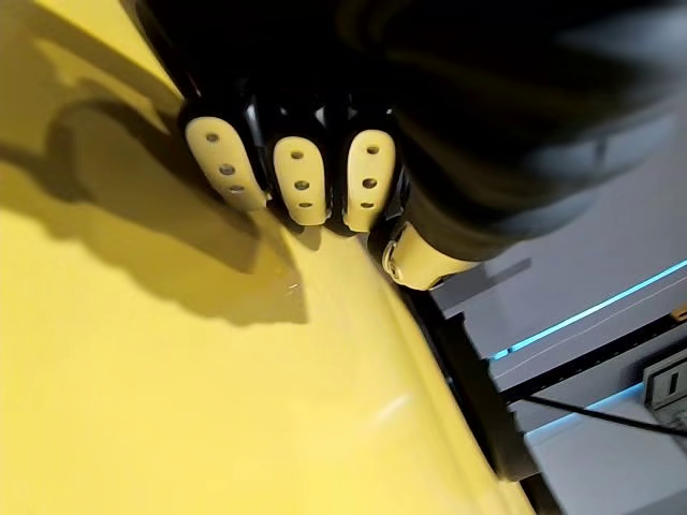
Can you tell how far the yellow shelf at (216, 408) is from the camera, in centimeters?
About 8.2 centimeters from the camera.
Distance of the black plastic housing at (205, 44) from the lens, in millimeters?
The camera is 109 millimeters from the black plastic housing at (205, 44).
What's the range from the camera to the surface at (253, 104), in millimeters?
114 millimeters, roughly.
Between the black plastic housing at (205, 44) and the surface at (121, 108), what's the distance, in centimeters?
roughly 3.9 centimeters
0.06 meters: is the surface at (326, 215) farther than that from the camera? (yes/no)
Yes.
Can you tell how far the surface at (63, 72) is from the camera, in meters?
The depth is 0.103 meters.
